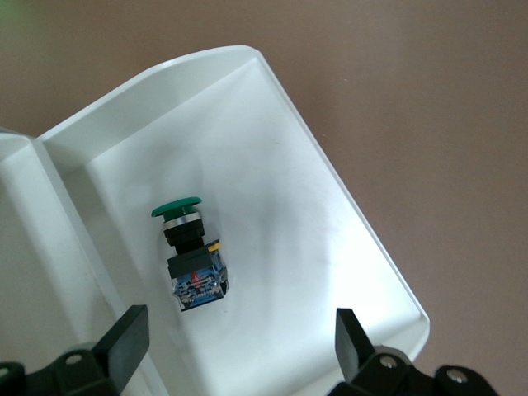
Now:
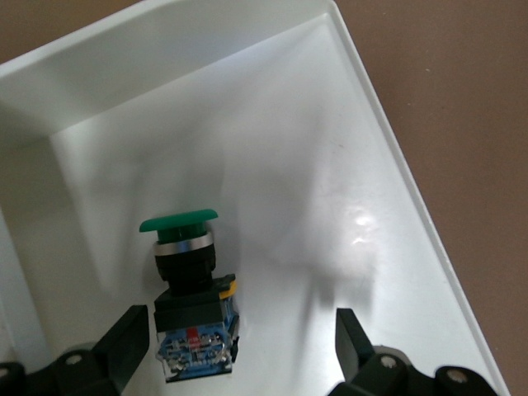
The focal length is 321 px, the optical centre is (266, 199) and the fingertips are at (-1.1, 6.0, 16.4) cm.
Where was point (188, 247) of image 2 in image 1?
[184, 221]
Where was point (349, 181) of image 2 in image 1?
[286, 166]
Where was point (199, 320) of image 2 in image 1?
[197, 267]
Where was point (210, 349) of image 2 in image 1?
[207, 284]
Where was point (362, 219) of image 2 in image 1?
[298, 189]
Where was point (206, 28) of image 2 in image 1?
[176, 82]
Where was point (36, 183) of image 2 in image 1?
[80, 197]
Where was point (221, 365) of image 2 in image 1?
[216, 295]
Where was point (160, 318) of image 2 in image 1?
[172, 269]
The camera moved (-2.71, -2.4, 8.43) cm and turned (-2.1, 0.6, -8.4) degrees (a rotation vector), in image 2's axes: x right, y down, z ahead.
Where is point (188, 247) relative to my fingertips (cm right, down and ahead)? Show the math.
Match in image 1: (184, 221)
Lens distortion: small
Without the rotation = (184, 221) rotated by (2.1, -0.6, 8.4) degrees = (179, 197)
Shift in y = 197 - 247 = -50 px
Pixels from centre = 197 - 199 = -2 px
Depth = (focal length × move down - pixels from centre × move ahead) / shift = (321 × (-2.4) - (-2) × 8.43) / (-50) = (-770.4 - (-16.86)) / (-50) = -753.54 / (-50) = 15.1 cm
Right of the camera = (x - centre x) × depth / focal length = (188 - 266) × 15.1 / 321 = -3.7 cm
Down from the camera = (y - centre y) × depth / focal length = (247 - 199) × 15.1 / 321 = 2.3 cm
From the fingertips = (right, down, depth) - fingertips = (-3.7, 2.3, 15.1) - (-1.1, 6.0, 16.4) = (-2.6, -3.7, -1.3) cm
Is that point where the fingertips would close? no
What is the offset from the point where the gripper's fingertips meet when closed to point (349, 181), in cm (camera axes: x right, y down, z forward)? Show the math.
Match in image 1: (286, 166)
Lens distortion: small
Without the rotation = (286, 166) rotated by (2.1, -0.6, 8.4) degrees = (288, 157)
Shift in x = 288 - 349 = -61 px
Pixels from centre = 288 - 266 = 22 px
Depth = (focal length × move right - pixels from centre × move ahead) / shift = (321 × (-2.71) - 22 × 8.43) / (-61) = (-869.91 - 185.46) / (-61) = -1055.37 / (-61) = 17.3 cm
Right of the camera = (x - centre x) × depth / focal length = (349 - 266) × 17.3 / 321 = 4.5 cm
Down from the camera = (y - centre y) × depth / focal length = (181 - 199) × 17.3 / 321 = -1.0 cm
From the fingertips = (right, down, depth) - fingertips = (4.5, -1.0, 17.3) - (-1.1, 6.0, 16.4) = (5.6, -7.0, 0.9) cm
Is that point where the fingertips would close? no
